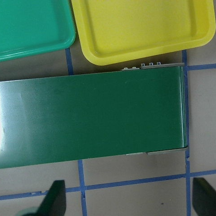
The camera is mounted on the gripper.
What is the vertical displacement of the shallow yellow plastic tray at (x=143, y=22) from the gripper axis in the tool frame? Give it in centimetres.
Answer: 19.8 up
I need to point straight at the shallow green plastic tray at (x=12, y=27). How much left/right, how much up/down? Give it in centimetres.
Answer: 20.3 left / 18.4 up
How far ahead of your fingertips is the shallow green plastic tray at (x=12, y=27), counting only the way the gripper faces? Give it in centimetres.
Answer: 25.7
